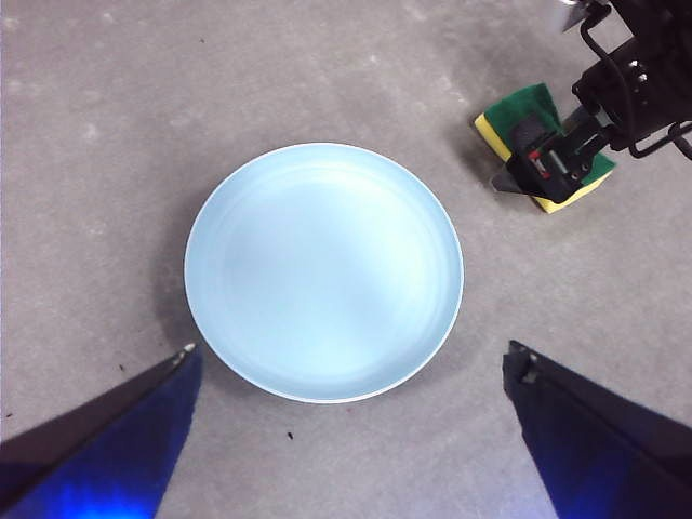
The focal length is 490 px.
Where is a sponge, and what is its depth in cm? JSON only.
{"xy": [495, 123], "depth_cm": 41.7}
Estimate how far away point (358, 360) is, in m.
0.351
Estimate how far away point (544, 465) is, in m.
0.055
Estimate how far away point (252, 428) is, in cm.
8.6
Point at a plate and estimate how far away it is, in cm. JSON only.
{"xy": [325, 265], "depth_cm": 37.6}
